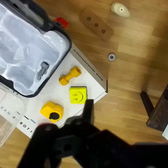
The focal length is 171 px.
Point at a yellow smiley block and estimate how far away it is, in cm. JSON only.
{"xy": [78, 95], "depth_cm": 52.4}
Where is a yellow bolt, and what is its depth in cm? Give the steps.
Location: (70, 75)
Opposite edges: (60, 83), (79, 68)
Size in the image = sqrt((79 - 60)^2 + (83 - 68)^2) = 24 px
True size: about 7.2 cm
Distance from the camera = focal length * true size / size in the image = 171 * 7.2 / 24 = 51.3 cm
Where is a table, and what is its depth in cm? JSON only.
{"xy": [137, 33], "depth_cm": 57.9}
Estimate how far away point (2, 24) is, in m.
0.44
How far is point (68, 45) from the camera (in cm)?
46.0
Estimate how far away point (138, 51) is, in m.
0.60
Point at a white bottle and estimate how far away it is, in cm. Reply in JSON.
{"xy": [121, 10], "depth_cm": 47.3}
